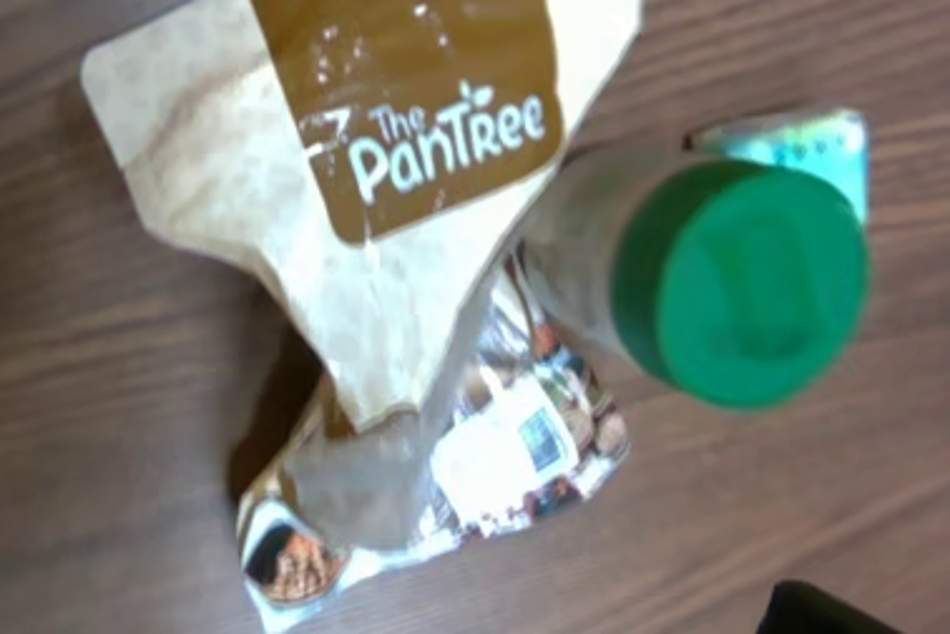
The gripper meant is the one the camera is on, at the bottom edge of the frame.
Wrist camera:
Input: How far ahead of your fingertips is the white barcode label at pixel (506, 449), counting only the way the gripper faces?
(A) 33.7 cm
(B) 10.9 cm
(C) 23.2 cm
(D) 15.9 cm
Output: D
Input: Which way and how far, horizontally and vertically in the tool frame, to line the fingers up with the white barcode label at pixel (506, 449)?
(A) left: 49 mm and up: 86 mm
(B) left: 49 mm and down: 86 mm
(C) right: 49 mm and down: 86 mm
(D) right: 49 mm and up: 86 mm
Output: C
